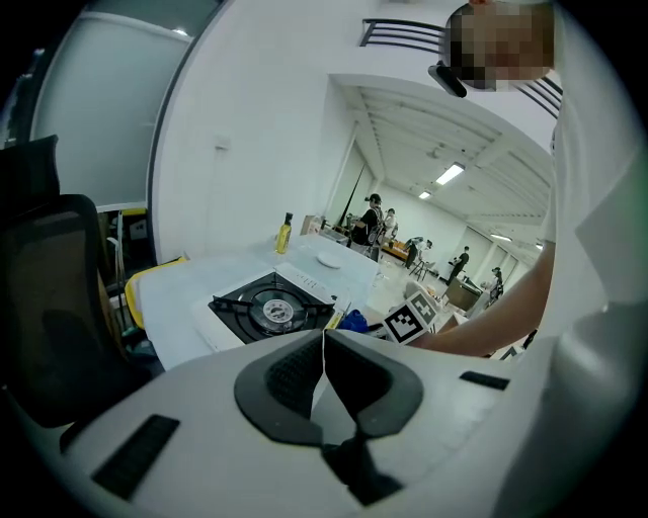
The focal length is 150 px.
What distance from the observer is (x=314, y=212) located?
2.27 m

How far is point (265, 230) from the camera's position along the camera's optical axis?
153.6cm

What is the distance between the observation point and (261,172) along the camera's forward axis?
45.11 inches

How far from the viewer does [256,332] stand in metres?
0.26

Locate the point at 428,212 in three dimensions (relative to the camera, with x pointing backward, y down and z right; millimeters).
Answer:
(-4562, -1501, 3726)

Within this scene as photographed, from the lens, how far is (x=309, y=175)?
1.72 m

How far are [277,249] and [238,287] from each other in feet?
1.39

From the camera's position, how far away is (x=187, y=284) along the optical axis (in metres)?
0.37

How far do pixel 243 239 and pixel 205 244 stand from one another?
0.38 metres

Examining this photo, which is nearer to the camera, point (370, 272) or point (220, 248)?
point (370, 272)

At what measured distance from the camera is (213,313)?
254mm

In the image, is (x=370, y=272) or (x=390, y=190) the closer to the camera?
(x=370, y=272)

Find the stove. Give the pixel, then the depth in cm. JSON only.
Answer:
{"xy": [270, 307], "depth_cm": 32.7}

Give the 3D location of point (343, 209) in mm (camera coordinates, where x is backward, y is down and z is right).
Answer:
(-3948, -1235, 597)

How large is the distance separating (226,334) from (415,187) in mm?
5791

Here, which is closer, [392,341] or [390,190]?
[392,341]

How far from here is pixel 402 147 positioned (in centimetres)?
252.1

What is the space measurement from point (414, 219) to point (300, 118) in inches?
198.24
